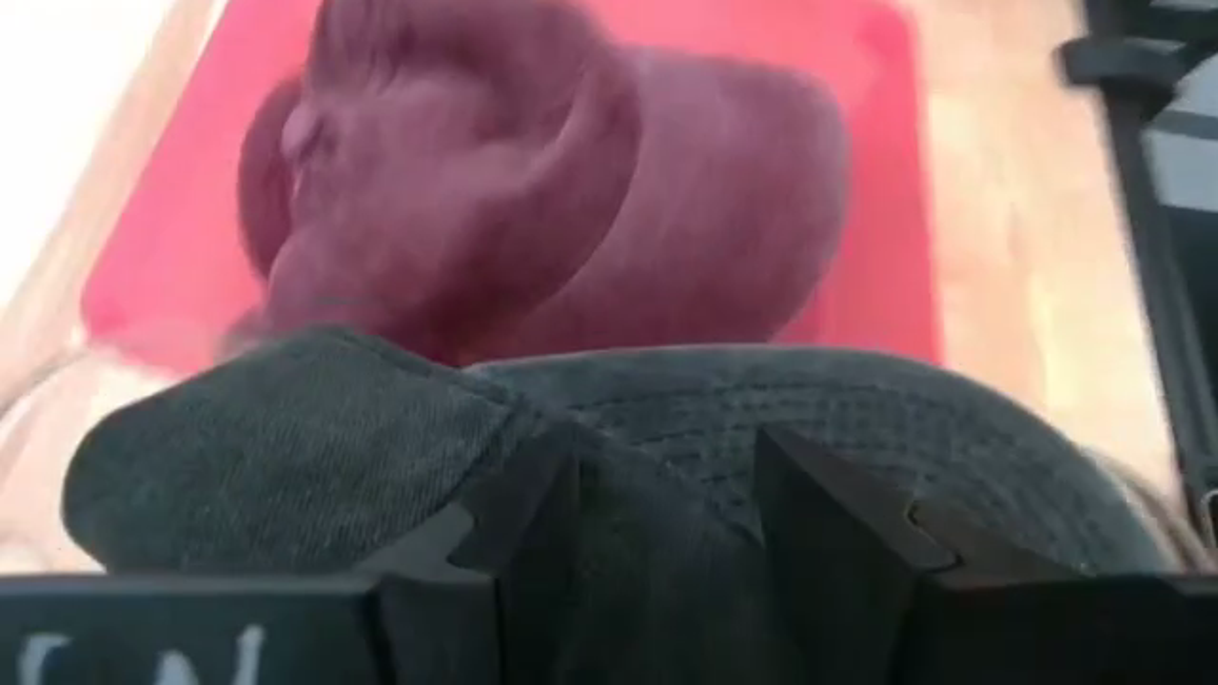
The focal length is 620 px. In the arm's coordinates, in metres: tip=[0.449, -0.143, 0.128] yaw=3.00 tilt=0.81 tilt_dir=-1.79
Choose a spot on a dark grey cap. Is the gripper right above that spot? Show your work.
Dark grey cap: at (628, 438)
Going straight down, the gripper lands at: (671, 455)
Error right in the image ≈ -0.008 m
Error up in the image ≈ 0.001 m
Image right, in the arm's axes = (cos(yaw), sin(yaw)) = (cos(3.00), sin(3.00)) = (-0.990, 0.141)
Image up, in the arm's axes = (-sin(yaw), cos(yaw)) = (-0.141, -0.990)
Move = error right · image right + error up · image up = -0.008 · (-0.990, 0.141) + 0.001 · (-0.141, -0.990) = (0.008, -0.002) m
Goal = tip + move = (0.449, -0.143) + (0.008, -0.002) = (0.457, -0.145) m
Length of the move = √(0.008² + (-0.002)²) = 0.008 m
Lined up (within 0.02 m)? 0.008 < 0.02, so yes
